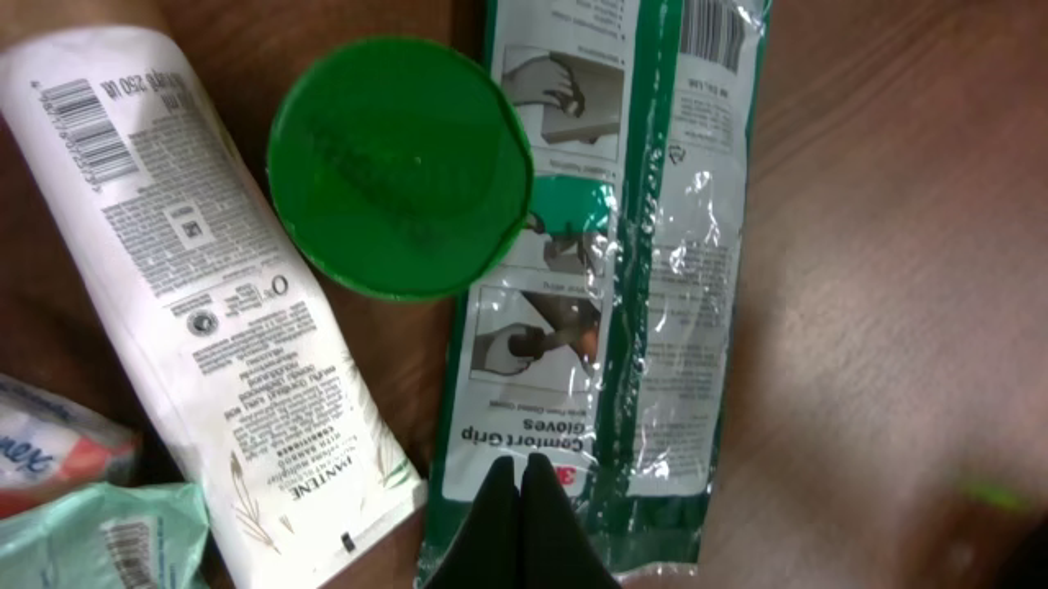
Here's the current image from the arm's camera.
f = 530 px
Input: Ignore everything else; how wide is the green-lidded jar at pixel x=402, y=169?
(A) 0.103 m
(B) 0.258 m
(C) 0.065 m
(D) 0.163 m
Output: (C) 0.065 m
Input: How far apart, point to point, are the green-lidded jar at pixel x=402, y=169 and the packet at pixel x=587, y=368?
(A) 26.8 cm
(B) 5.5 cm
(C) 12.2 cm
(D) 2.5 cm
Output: (C) 12.2 cm
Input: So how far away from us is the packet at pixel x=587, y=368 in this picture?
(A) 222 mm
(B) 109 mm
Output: (A) 222 mm
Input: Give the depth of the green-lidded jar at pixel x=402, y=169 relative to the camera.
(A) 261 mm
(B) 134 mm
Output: (B) 134 mm
